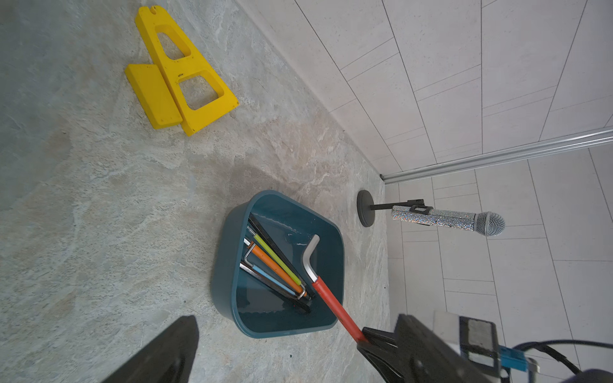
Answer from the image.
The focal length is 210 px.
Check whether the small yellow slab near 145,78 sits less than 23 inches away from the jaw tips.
Yes.
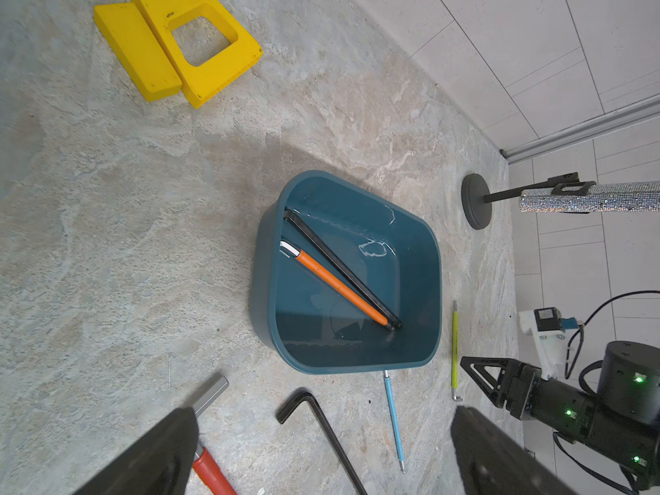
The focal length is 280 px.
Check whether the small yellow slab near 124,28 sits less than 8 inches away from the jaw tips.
No.
